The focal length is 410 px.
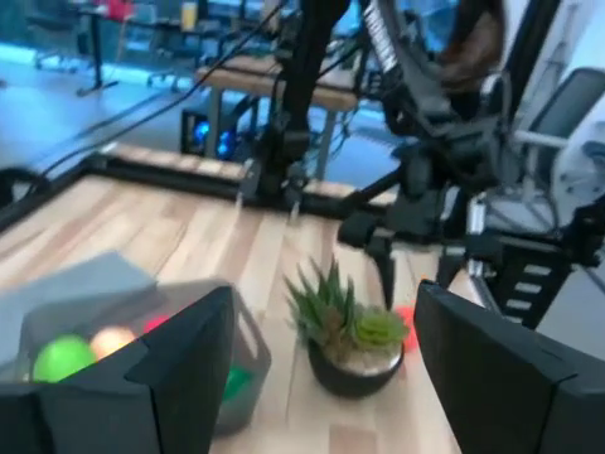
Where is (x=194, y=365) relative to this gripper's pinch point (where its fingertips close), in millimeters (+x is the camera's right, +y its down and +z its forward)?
(-25, 5, -36)

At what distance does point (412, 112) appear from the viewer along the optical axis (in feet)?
1.602

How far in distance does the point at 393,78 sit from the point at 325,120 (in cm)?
165.1

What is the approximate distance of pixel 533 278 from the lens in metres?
0.811

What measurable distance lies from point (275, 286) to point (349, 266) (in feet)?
0.455

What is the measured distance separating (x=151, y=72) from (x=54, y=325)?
4.710 metres

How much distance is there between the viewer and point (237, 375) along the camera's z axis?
1.207 feet

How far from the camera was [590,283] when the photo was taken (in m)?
2.624

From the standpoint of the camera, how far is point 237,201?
780mm

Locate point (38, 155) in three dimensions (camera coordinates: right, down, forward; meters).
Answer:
(-1.877, -0.506, 2.801)

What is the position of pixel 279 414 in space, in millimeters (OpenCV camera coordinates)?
(-23, 184, 398)

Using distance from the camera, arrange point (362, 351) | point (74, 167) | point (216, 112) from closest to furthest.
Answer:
point (362, 351)
point (74, 167)
point (216, 112)

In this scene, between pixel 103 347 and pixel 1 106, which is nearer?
pixel 103 347

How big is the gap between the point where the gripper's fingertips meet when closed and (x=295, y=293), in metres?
0.307

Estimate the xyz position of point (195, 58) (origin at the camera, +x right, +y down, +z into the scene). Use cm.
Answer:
(-116.0, -182.6, 438.5)

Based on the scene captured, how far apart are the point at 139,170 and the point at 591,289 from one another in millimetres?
2765

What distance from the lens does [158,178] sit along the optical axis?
0.796 metres

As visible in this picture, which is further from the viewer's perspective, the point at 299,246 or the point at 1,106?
the point at 1,106

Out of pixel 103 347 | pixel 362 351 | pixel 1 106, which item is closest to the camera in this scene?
pixel 103 347

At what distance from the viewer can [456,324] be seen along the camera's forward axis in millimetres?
83

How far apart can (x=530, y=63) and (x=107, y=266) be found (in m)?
0.698

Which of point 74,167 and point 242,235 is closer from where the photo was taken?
point 242,235

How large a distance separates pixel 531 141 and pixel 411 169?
2.078 metres

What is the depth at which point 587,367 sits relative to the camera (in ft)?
0.206

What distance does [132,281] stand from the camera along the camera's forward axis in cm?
51.3

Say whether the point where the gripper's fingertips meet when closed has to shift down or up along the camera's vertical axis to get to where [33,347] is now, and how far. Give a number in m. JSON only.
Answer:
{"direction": "down", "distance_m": 0.084}

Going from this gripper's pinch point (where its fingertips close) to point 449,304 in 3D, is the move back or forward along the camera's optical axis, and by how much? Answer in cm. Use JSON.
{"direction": "back", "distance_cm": 1.9}
